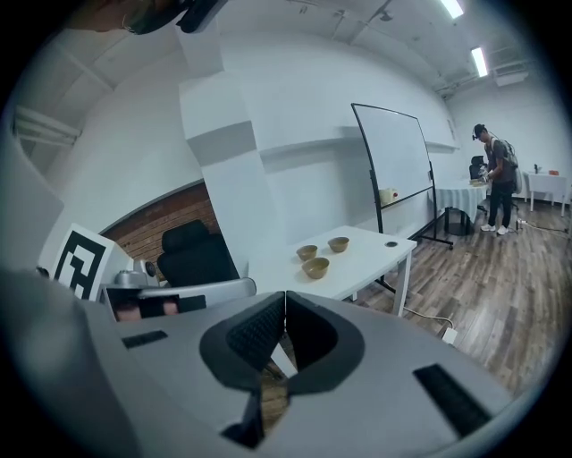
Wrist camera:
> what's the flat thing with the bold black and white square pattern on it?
it looks like a printed marker, kind of like a big qr-style tag.
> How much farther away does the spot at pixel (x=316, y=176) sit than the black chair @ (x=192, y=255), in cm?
29.0 centimetres, approximately.
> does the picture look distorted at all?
yeah, it has a strong fisheye look with curved lines and dark corners.
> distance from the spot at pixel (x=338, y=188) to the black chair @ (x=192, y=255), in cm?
Just about 134.4 centimetres.
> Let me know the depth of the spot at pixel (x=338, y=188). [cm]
119.6 centimetres or so.
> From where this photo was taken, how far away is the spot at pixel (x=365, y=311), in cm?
It's about 7.4 centimetres away.
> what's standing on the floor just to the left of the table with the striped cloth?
a whiteboard on a stand
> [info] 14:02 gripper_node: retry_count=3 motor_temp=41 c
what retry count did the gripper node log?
3
